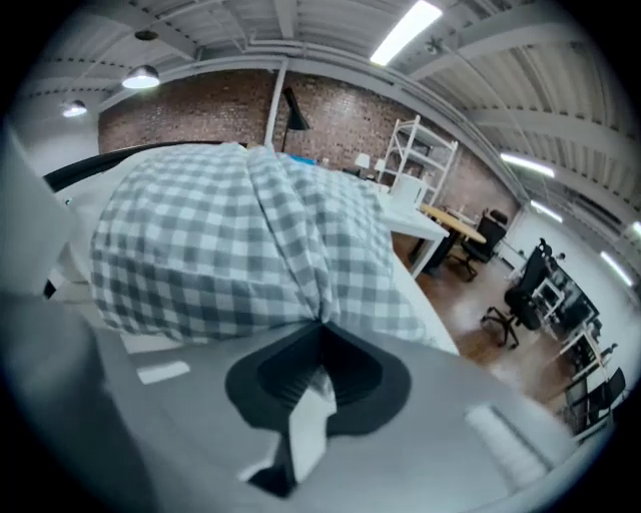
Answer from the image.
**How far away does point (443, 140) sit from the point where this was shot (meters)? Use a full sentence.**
From the viewpoint of this photo, point (443, 140) is 1.77 meters away.

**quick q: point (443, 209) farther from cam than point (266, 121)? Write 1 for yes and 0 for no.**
1

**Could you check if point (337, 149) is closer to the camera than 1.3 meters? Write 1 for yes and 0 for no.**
0

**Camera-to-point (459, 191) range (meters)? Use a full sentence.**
Point (459, 191) has a depth from the camera of 2.84 meters.

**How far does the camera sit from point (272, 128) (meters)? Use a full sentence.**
Seen from the camera, point (272, 128) lies at a depth of 2.04 meters.

